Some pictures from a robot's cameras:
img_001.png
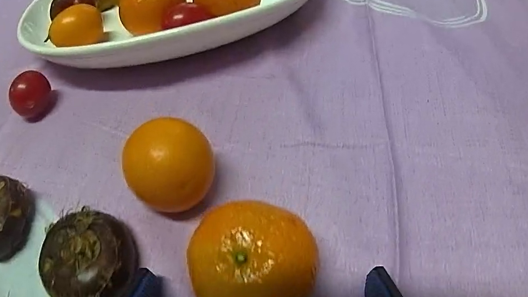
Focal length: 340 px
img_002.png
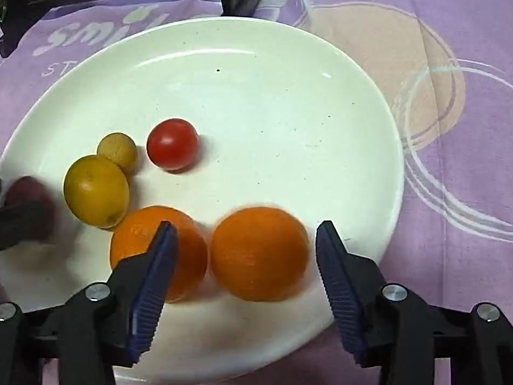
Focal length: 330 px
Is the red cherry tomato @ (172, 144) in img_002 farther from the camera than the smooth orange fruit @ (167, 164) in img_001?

yes

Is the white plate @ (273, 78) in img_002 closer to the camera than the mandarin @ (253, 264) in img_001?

no

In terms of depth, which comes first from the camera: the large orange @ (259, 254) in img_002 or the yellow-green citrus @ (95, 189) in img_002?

large orange

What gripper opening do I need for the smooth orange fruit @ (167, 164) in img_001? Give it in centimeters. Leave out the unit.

3.8

